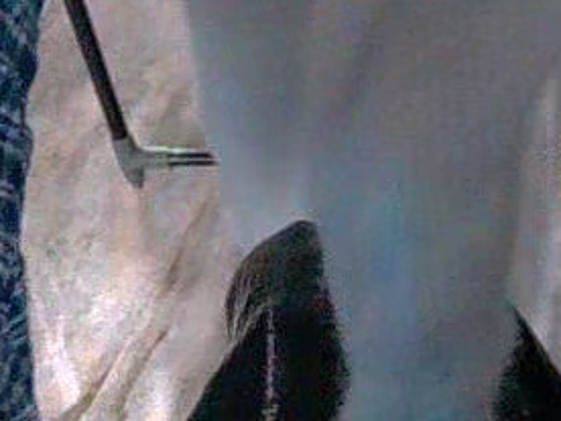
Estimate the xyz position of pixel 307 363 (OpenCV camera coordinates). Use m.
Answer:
(0.002, 0.012, 0.062)

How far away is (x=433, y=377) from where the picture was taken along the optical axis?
0.202 feet

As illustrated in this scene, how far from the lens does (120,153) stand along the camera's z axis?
834 millimetres

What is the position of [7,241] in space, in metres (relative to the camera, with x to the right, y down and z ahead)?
(-0.081, 0.009, 0.245)

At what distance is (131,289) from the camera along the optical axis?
799 millimetres

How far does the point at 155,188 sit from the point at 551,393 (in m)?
0.774

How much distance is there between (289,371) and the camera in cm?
6.2

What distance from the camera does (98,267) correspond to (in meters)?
0.811

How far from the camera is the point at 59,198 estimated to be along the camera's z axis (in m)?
0.839

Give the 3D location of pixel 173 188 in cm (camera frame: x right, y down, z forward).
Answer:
(-10.6, -2.2, 82.0)

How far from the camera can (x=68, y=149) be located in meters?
0.854

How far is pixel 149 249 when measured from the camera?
2.649 ft

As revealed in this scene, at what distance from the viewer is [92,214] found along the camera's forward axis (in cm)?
82.8
